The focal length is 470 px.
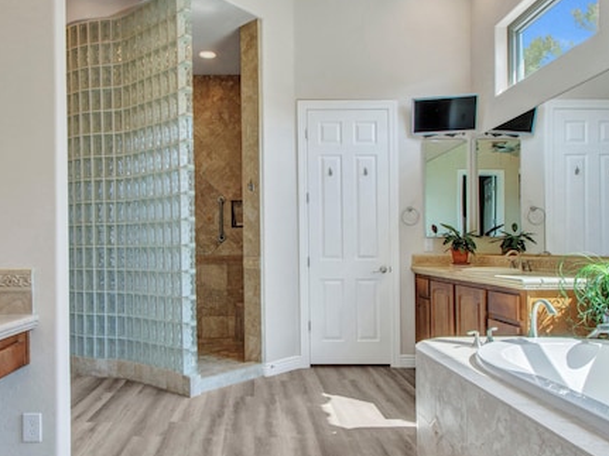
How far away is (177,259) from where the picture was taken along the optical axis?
3.21 m

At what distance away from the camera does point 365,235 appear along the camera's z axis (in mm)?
4207

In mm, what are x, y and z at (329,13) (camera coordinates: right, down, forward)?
(205, -1886, 4281)

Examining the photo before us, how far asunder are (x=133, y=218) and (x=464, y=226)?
9.02 ft

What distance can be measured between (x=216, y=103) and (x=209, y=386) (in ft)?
10.2

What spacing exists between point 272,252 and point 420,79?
2.04m

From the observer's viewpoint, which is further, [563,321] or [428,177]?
[428,177]

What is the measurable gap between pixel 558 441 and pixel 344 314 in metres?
2.98

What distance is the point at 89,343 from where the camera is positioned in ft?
11.8

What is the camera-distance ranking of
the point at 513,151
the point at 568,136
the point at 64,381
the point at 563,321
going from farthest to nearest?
the point at 513,151 → the point at 568,136 → the point at 563,321 → the point at 64,381

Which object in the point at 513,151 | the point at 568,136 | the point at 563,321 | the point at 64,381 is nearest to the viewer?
the point at 64,381

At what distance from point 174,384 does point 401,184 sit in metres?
2.54

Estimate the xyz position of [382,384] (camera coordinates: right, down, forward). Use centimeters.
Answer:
(58, 121, 362)

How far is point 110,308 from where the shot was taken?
3.55 meters

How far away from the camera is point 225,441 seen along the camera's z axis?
247 cm

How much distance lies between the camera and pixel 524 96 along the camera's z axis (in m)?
3.64

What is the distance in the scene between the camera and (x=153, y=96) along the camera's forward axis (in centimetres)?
336

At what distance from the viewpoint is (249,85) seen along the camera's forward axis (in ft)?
13.0

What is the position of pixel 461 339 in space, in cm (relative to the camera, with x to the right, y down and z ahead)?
(72, 53, 226)

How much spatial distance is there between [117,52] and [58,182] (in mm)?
2082

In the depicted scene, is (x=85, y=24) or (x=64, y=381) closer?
(x=64, y=381)

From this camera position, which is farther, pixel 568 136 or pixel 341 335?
pixel 341 335

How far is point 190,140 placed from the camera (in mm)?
3269
